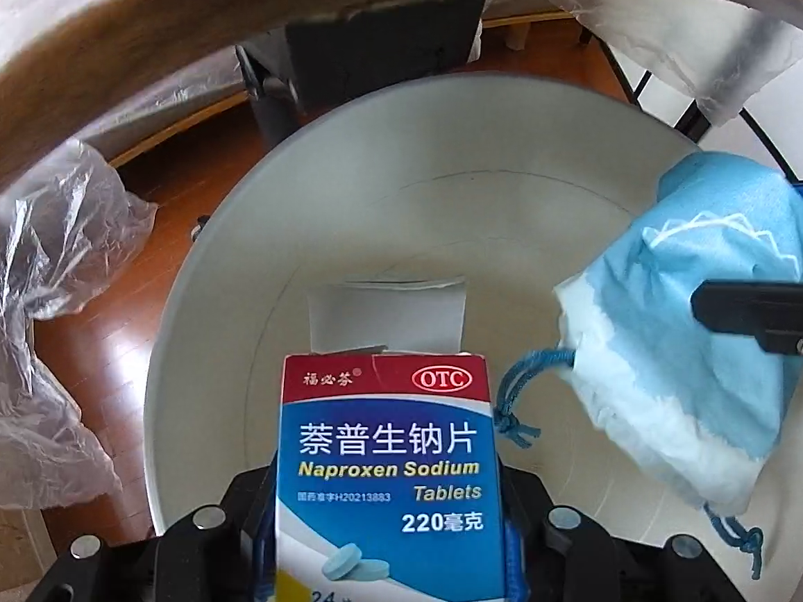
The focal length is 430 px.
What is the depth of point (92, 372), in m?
0.887
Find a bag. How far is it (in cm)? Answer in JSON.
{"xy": [699, 335], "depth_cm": 9.2}
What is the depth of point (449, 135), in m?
0.164
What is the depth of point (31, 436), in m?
0.287
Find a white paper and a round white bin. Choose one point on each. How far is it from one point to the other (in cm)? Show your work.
White paper: pixel (388, 314), depth ≈ 10.3 cm
Round white bin: pixel (457, 162), depth ≈ 17.7 cm
Gap across the image ≈ 8.0 cm
Depth gap = 17.7 − 10.3 = 7.4 cm
Distance = √(gap across the image² + depth gap²) = √(8.0² + 7.4²) = 10.9 cm
